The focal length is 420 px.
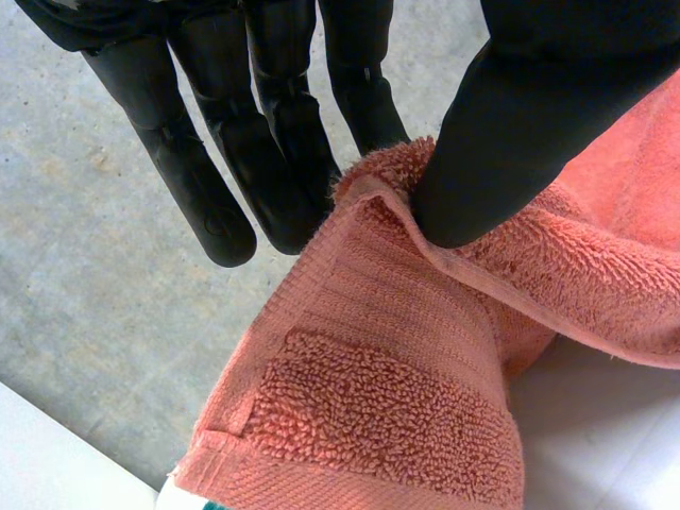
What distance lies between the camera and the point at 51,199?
0.593 meters

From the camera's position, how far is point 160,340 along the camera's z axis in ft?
2.132

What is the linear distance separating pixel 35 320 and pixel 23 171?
21.3 cm

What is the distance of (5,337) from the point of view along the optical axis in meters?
0.588

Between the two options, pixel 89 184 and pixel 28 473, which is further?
pixel 89 184

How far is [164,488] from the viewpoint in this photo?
0.638m

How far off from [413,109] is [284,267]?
364mm

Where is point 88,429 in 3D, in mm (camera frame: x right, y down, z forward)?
(-383, 260, 627)

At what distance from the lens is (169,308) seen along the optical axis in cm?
65.0

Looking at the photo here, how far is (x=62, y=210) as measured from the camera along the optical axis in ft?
1.962

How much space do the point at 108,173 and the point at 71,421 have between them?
0.375m

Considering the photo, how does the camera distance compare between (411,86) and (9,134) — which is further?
(411,86)

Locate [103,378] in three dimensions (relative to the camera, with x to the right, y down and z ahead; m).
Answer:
(-0.361, 0.183, 0.629)

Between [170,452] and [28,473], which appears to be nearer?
[28,473]

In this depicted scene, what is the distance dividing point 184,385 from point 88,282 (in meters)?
0.214

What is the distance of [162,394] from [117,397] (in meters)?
0.064

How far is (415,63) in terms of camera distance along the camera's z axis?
74.2 cm

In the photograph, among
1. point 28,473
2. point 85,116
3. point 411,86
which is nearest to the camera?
point 28,473

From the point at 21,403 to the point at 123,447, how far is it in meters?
0.157

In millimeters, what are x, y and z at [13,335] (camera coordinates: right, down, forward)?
(-469, 110, 591)

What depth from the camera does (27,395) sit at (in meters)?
0.600

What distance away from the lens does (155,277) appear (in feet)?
2.104

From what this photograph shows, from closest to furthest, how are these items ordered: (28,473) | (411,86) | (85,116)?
(28,473)
(85,116)
(411,86)
